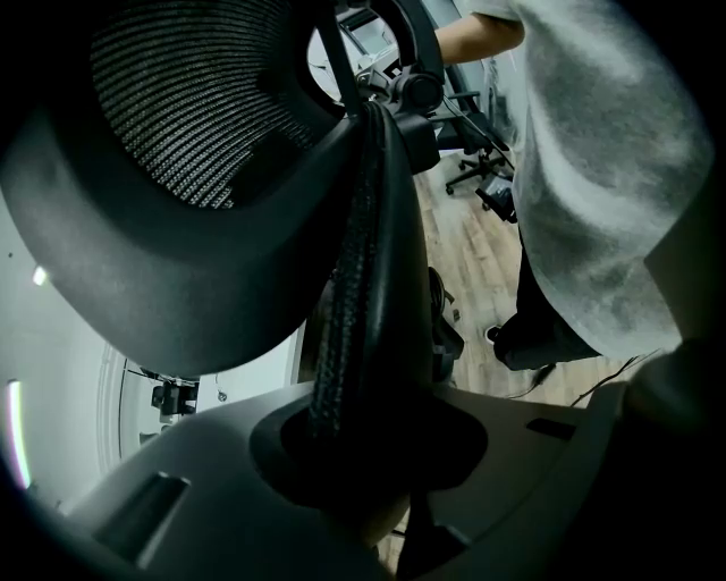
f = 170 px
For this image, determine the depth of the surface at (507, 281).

82.1 centimeters

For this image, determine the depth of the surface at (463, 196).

121.2 centimeters

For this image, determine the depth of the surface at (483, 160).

98.4 centimeters

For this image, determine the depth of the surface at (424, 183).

154.1 centimeters

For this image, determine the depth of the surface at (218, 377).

68.9 centimeters

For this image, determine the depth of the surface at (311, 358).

143.0 centimeters

